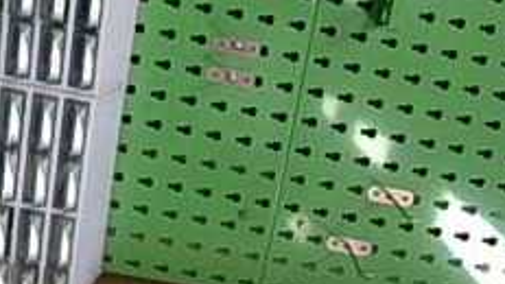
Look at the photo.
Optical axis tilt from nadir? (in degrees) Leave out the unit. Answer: 17
